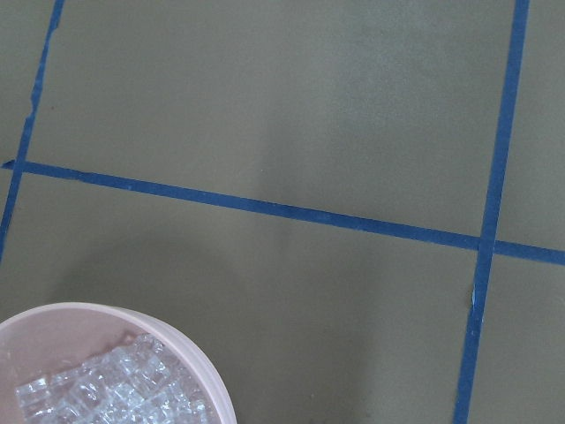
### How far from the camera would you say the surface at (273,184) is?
Approx. 33.3 centimetres

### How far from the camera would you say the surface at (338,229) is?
Approx. 32.1 centimetres

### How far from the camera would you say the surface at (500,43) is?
Approx. 31.5 centimetres

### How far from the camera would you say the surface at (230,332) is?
Approx. 32.5 centimetres

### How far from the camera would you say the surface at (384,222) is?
Approx. 31.5 centimetres

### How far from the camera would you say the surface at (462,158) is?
Approx. 31.1 centimetres

